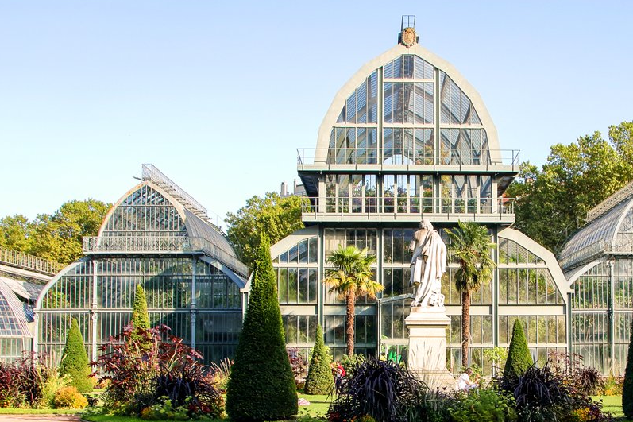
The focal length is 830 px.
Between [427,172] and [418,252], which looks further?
[427,172]

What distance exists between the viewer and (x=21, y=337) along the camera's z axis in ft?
148

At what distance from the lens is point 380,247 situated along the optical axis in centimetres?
4219

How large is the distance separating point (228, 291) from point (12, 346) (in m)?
11.5

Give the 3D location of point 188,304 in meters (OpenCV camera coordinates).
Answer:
(-6.52, 4.89, 44.04)

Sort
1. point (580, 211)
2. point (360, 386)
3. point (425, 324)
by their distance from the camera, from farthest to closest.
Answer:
point (580, 211) → point (425, 324) → point (360, 386)

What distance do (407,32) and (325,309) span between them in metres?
15.4

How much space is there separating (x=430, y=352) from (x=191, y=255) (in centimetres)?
2092

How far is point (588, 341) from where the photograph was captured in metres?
40.4

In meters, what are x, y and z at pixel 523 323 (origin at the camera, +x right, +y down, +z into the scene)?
(10.41, 5.67, 40.49)

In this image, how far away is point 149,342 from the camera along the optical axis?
85.0ft

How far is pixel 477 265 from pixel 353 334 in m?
6.97

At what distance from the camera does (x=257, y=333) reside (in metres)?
22.5

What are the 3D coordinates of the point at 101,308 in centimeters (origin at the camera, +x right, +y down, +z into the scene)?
(-1092, 507, 4426)

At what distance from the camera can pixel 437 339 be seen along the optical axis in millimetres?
25629

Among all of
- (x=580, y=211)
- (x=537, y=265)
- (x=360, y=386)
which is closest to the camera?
(x=360, y=386)

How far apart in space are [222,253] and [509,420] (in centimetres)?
3120

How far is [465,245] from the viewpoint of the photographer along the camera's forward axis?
3628 centimetres

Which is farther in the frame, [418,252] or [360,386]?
[418,252]

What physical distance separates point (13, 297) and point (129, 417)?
25.2 metres

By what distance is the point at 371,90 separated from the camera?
43.5 meters

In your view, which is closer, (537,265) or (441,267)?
(441,267)

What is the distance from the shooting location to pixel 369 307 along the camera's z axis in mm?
41721
